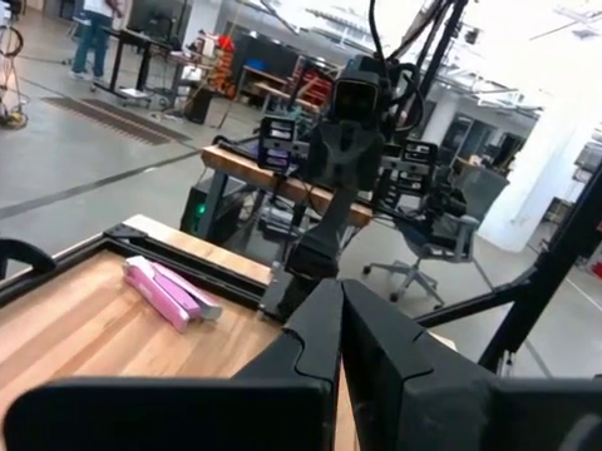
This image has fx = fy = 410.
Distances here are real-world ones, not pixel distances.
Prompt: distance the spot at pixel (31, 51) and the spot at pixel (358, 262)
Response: About 19.3 feet.

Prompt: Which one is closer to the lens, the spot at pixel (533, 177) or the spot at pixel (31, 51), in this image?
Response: The spot at pixel (533, 177).

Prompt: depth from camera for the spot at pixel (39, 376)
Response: About 1.5 feet.

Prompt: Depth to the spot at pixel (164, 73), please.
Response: About 19.8 feet.

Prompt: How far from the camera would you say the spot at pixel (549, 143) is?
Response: About 15.4 feet.

